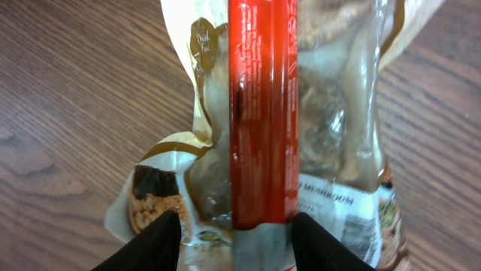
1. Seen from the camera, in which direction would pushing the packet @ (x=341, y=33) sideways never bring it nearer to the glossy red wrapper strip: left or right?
right
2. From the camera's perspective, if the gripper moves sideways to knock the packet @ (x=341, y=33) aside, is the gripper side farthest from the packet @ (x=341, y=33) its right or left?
left
